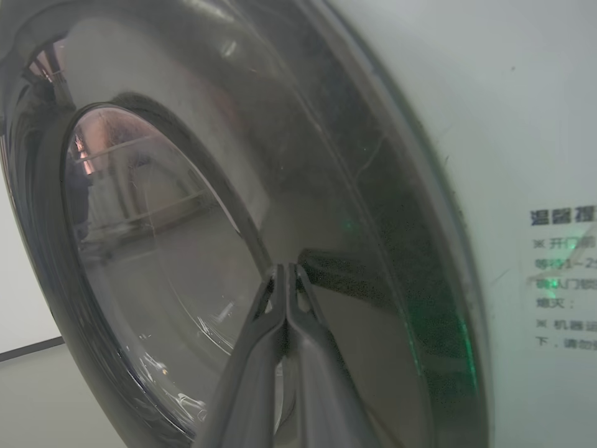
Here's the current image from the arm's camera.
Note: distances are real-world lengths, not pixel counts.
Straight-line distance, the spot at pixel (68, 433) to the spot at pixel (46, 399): 15.5 cm.
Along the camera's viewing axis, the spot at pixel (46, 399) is 81.4 cm out.
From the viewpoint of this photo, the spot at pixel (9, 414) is 78.1 cm away.
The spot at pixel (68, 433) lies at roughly 73.5 cm from the camera.
